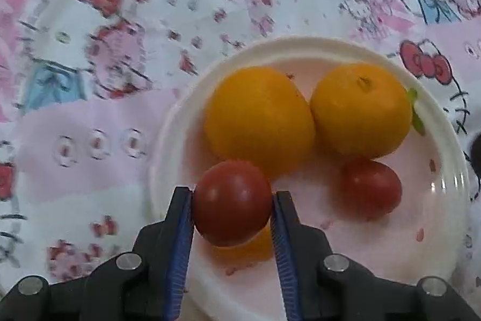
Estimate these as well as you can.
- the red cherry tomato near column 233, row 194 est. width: 3 cm
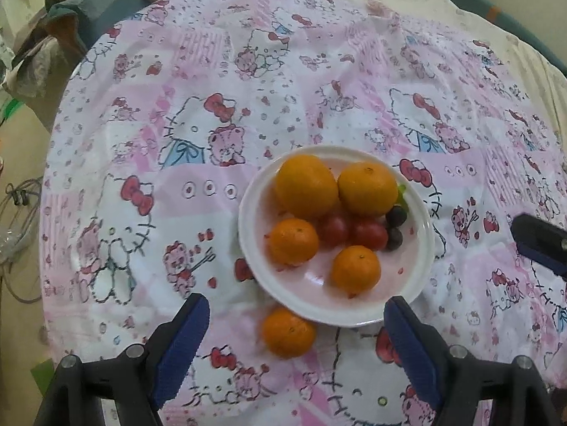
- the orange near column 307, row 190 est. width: 6 cm
